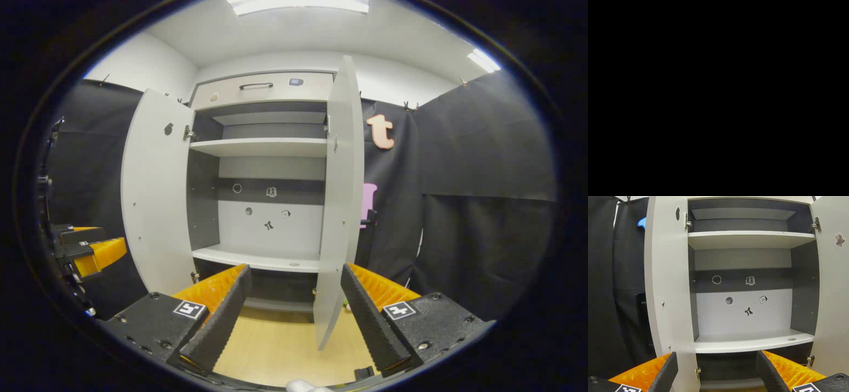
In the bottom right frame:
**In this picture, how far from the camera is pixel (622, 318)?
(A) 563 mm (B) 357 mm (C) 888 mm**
(C)

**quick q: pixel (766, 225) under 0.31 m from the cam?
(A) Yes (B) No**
(B)

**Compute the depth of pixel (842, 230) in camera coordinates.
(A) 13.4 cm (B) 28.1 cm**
(B)

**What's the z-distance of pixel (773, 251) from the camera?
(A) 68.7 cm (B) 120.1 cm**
(A)

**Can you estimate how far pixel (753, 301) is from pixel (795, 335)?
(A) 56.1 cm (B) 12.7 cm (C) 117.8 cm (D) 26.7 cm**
(D)

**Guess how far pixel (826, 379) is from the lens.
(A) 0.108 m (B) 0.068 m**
(B)

